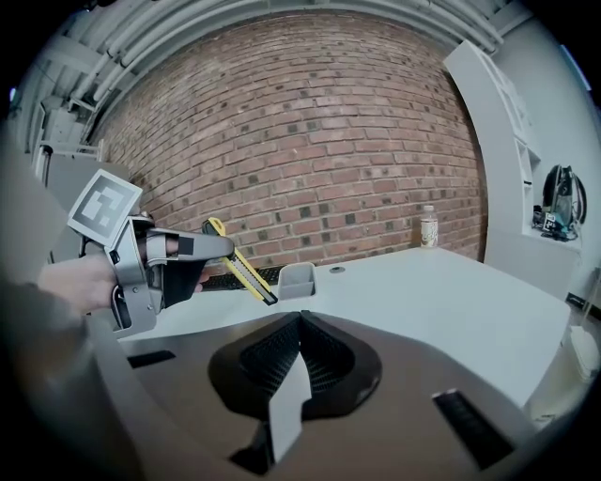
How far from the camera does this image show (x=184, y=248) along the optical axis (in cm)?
12.7

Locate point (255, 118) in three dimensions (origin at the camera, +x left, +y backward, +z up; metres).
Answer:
(0.190, -0.474, 0.522)

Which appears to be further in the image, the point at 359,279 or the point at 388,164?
the point at 388,164

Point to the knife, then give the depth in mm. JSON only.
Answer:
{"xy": [241, 266], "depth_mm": 196}

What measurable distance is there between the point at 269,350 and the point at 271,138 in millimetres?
650

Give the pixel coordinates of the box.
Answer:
(296, 280)

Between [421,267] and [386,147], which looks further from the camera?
[386,147]

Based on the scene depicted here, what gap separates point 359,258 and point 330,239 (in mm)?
158

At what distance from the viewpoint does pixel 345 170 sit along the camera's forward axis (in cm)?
51.4

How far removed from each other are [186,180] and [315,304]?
75.3 cm

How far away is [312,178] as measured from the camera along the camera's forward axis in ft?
1.723

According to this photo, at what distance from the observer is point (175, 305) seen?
1.364ft

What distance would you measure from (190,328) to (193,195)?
1.807 feet

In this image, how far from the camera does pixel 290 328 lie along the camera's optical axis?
0.089m

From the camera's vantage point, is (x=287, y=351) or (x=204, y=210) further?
(x=204, y=210)

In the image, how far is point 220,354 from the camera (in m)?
0.047

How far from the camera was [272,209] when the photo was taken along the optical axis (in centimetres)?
55.5

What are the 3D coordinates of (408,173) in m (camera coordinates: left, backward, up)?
(-0.477, -0.501, 0.303)

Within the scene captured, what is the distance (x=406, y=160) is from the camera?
1.605ft
